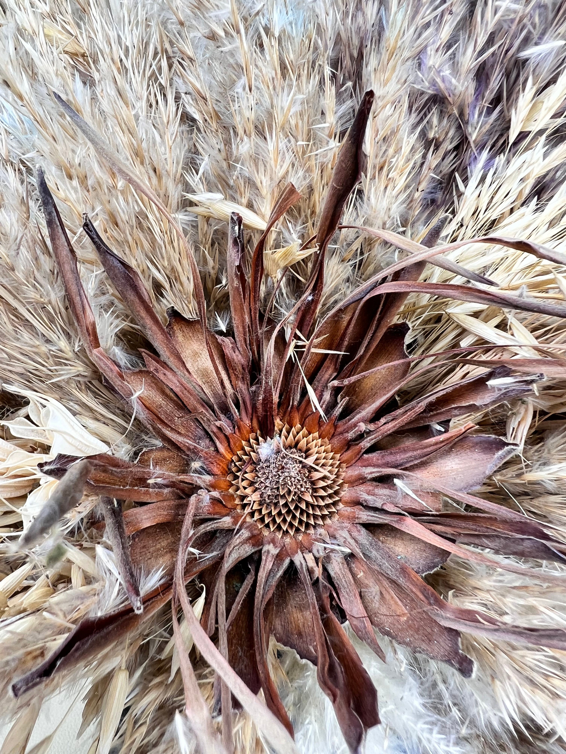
gripper opening for the flower center disc: 1in
distance from camera to the flower center disc: 6in
